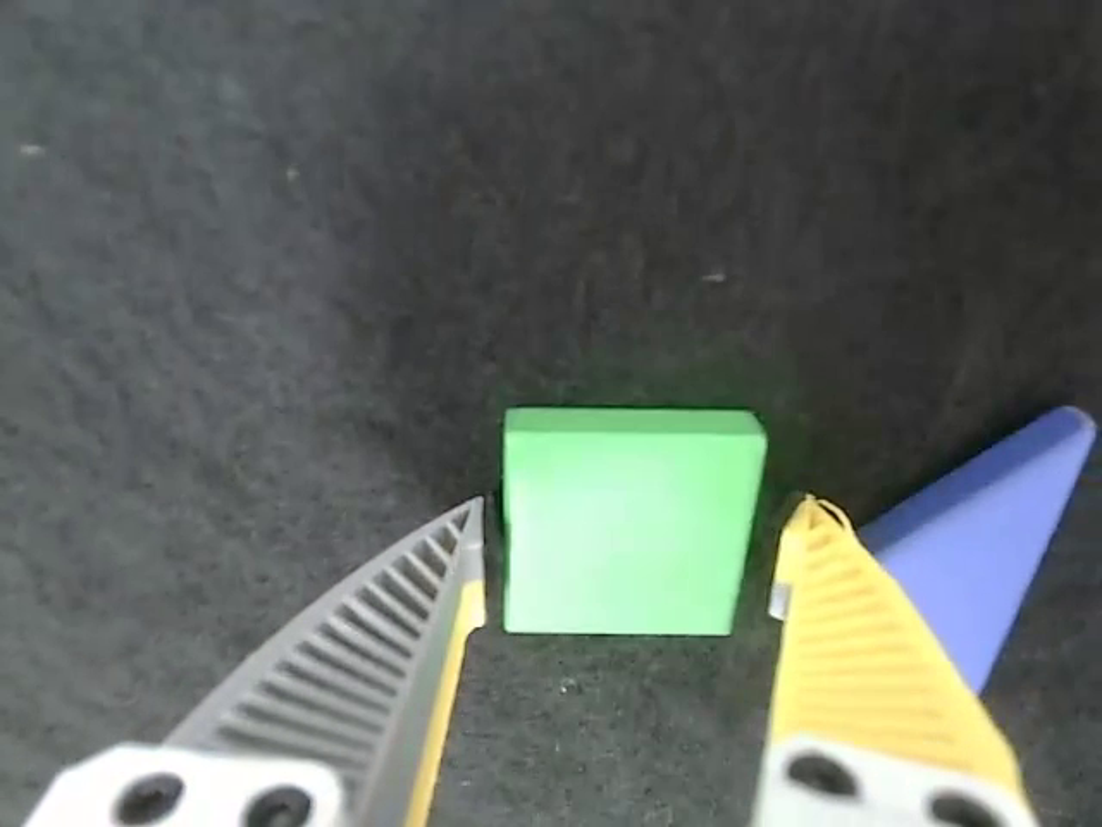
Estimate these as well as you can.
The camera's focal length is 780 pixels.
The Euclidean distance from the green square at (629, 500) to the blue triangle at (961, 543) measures 51 mm.
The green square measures 38 mm across.
